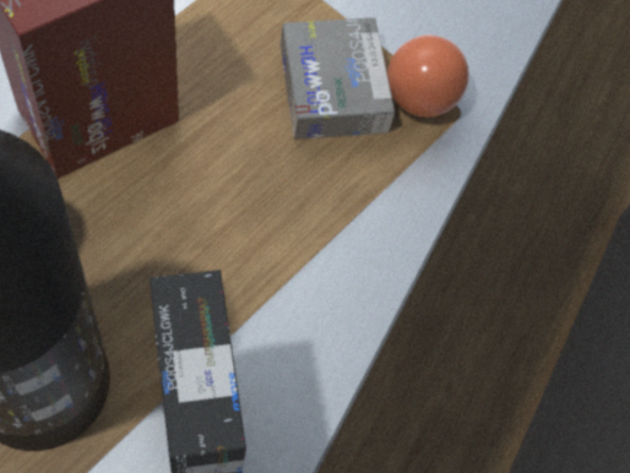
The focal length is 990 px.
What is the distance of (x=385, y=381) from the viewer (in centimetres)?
151.3

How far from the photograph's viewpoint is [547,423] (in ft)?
4.535

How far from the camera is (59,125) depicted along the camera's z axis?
61.6 cm

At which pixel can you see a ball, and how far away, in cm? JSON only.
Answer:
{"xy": [428, 75], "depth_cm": 67.4}

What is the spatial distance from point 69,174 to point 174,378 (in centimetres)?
27.1

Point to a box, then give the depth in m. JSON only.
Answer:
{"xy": [199, 393], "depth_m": 0.444}

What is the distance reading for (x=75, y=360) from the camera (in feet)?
1.641

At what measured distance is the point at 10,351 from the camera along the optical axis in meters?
0.432

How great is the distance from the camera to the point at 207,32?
734 millimetres

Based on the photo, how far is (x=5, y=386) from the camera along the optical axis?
471 millimetres

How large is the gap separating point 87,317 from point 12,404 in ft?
0.197

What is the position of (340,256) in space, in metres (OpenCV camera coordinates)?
(0.017, 0.014, 0.668)

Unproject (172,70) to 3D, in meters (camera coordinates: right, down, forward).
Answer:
(-0.093, -0.108, 0.638)

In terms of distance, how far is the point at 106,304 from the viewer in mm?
635
